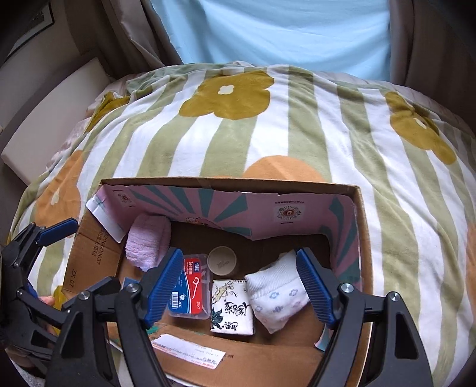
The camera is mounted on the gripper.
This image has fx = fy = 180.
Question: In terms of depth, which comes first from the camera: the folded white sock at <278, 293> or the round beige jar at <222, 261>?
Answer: the folded white sock

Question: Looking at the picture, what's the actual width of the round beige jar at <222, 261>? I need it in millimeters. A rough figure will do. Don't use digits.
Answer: thirty-five millimetres

